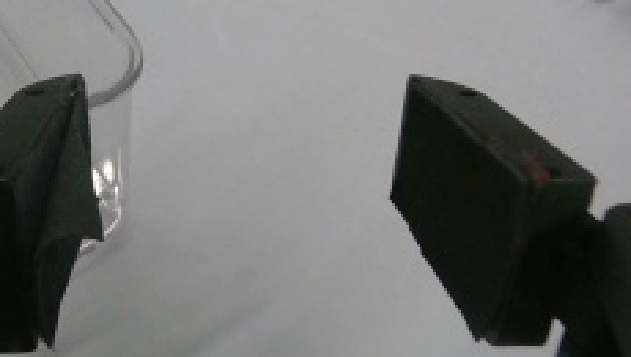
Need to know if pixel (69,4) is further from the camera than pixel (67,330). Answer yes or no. Yes.
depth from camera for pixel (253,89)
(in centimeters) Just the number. 20.9
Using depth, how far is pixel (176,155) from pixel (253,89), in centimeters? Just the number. 3.9
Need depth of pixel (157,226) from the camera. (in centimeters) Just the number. 17.5
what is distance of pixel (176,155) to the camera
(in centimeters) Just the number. 18.8
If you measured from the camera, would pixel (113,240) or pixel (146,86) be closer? pixel (113,240)
